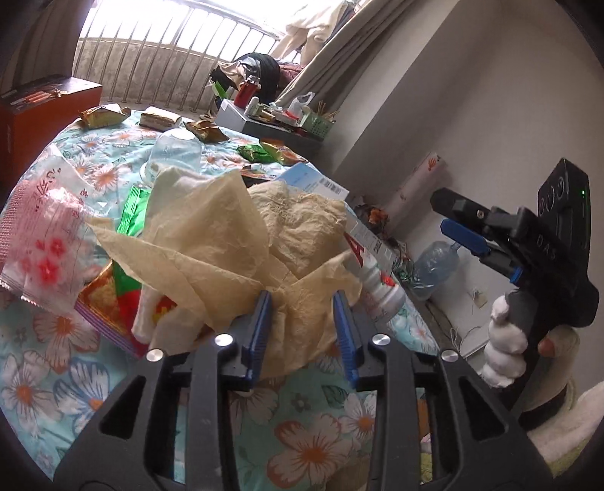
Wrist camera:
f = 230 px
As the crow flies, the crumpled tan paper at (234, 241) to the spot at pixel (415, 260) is 179.8 centimeters.
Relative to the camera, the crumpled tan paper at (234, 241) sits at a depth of 12.0 centimeters.
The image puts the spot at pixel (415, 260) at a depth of 166.6 centimeters.
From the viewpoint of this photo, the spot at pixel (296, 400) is 15.9 centimeters away.
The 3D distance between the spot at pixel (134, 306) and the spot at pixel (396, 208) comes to 165.9 centimeters.
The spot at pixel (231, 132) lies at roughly 46.9 centimeters from the camera.
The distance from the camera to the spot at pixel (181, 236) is 11.0 centimeters.
